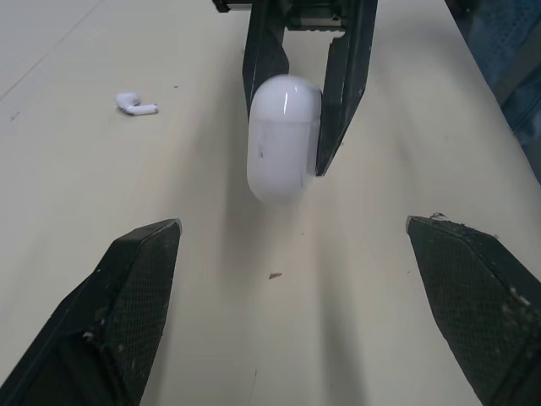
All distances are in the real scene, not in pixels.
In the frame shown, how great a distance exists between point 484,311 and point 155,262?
0.238 feet

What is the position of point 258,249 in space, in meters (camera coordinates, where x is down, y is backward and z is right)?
(0.024, -0.169, -0.006)

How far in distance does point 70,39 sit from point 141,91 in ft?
0.391

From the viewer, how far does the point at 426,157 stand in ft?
0.680

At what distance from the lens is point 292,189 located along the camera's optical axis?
10.1cm

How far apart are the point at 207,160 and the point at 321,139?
11.2cm

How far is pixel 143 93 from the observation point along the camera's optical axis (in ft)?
0.823

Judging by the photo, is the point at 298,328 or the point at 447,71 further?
the point at 447,71

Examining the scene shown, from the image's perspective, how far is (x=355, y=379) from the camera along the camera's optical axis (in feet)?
0.431

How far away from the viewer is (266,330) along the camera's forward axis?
0.144 meters

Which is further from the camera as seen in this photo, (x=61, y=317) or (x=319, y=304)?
(x=319, y=304)

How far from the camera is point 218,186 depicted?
19.5 centimetres

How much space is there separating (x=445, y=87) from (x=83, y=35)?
321 millimetres

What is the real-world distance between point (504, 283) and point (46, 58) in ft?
1.153

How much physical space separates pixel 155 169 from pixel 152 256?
5.31 inches

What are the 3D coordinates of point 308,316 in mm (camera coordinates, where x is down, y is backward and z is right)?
(51, -147, 17)

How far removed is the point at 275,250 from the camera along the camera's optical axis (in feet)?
0.552

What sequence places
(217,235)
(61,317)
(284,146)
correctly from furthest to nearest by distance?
(217,235)
(284,146)
(61,317)

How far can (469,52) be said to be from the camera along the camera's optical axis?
296 millimetres

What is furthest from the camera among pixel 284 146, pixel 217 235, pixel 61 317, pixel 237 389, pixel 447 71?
pixel 447 71

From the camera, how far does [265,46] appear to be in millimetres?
130

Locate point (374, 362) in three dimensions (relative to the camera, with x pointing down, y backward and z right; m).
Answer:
(0.066, -0.135, 0.043)

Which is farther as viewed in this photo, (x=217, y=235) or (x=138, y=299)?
(x=217, y=235)
